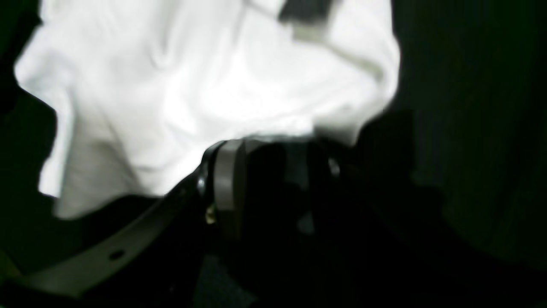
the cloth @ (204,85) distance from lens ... 11.0 cm
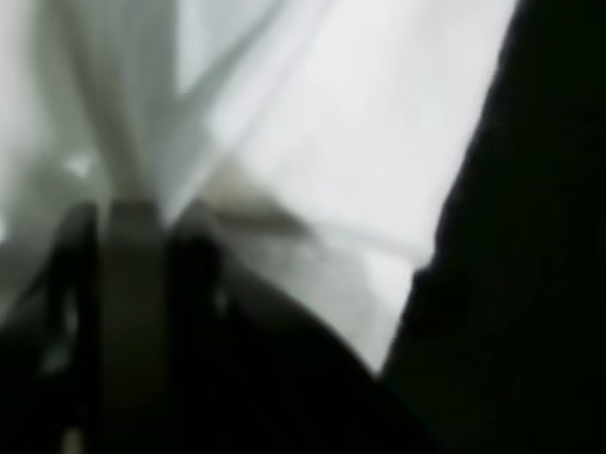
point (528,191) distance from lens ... 23.4 cm
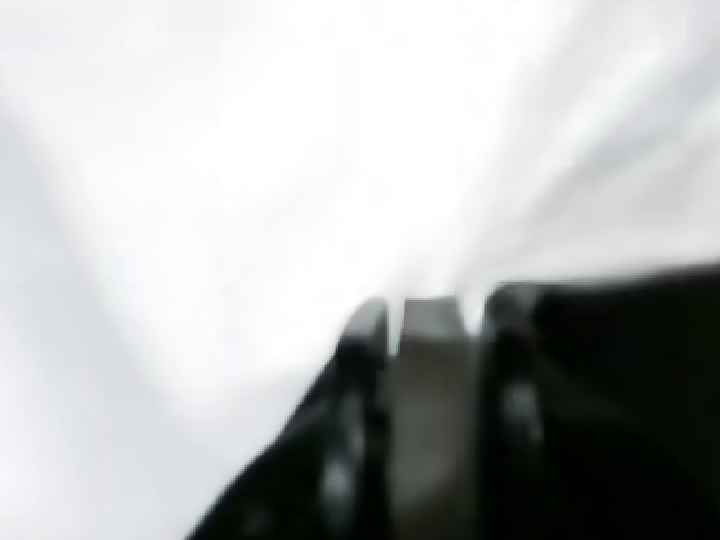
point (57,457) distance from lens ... 16.2 cm
